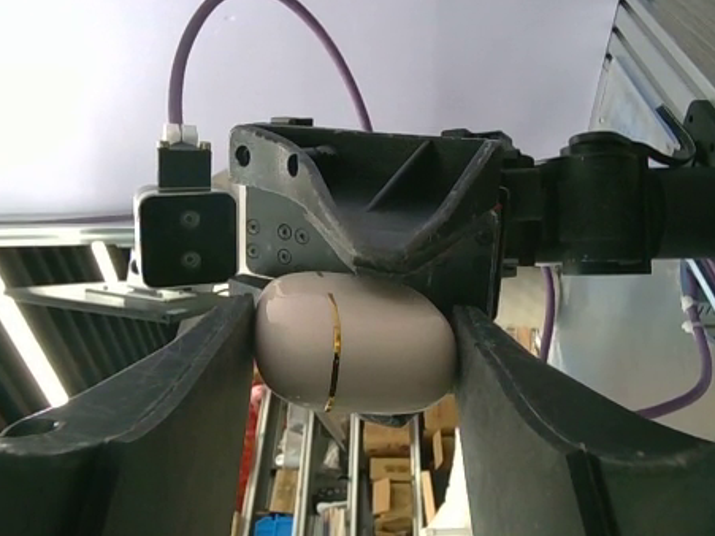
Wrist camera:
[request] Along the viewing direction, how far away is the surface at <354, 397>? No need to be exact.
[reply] ~13 cm
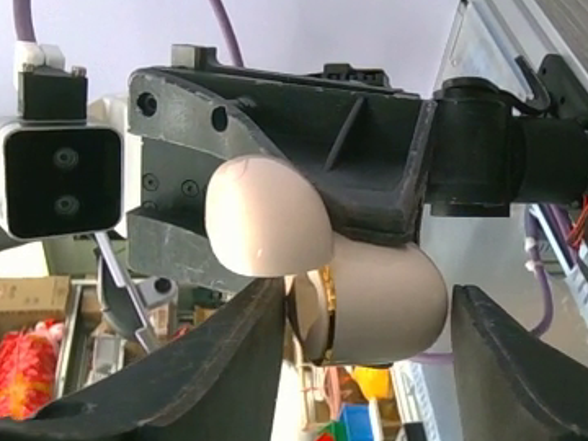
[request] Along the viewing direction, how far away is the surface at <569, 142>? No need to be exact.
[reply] ~41 cm
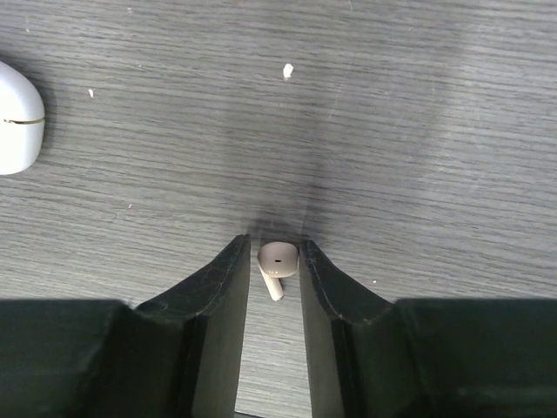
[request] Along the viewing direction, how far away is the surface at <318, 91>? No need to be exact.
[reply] ~13 cm
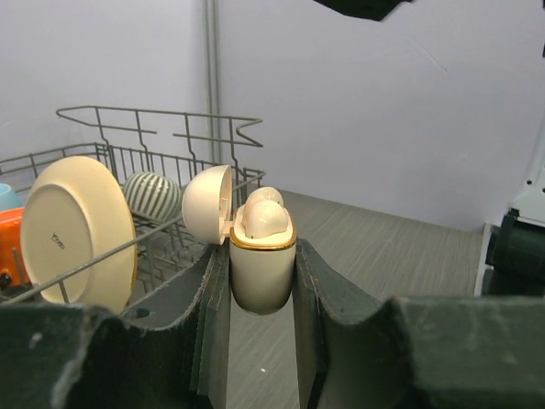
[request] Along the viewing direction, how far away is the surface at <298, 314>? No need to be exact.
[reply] ~10 cm
